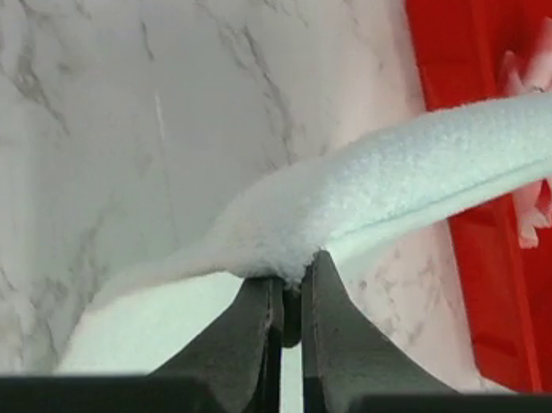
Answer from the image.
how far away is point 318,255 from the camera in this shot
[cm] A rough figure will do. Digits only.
14
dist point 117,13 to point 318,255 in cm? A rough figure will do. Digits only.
27
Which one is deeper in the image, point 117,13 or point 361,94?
point 361,94
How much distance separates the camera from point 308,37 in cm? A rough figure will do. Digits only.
45
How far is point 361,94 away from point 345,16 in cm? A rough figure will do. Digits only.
6
